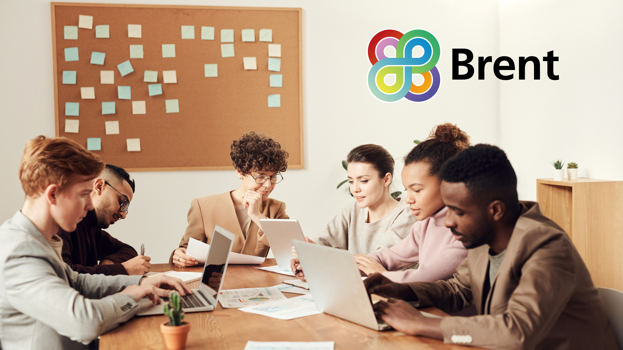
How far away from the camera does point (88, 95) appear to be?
347 centimetres

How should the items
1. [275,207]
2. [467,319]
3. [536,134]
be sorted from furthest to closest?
[536,134], [275,207], [467,319]

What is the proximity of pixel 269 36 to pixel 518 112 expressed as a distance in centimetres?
212

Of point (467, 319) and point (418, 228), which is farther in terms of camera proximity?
point (418, 228)

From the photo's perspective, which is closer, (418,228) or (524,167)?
(418,228)

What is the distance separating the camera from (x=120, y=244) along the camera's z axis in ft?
7.56

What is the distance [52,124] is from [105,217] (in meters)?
1.85

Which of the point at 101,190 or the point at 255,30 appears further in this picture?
the point at 255,30

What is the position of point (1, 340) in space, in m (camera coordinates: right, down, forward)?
(-0.81, 0.43, 1.20)

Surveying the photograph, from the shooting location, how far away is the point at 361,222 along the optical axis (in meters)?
2.35

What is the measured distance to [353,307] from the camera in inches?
46.6

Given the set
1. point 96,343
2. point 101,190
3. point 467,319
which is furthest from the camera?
point 101,190

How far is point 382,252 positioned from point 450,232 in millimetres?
411

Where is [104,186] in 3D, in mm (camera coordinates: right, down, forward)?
(-927, 50, 2055)

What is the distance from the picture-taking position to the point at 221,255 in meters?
1.42

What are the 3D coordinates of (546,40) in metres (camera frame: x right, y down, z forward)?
(1.75, -1.00, 3.43)

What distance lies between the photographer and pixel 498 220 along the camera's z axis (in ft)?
3.71

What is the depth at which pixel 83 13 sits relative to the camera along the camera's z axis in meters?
3.44

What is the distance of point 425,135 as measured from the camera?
3.91 m

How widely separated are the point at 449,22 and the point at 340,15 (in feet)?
3.10

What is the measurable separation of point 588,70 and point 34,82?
3901 millimetres

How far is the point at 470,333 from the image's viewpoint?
1.01 m

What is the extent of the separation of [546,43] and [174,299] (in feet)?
11.1
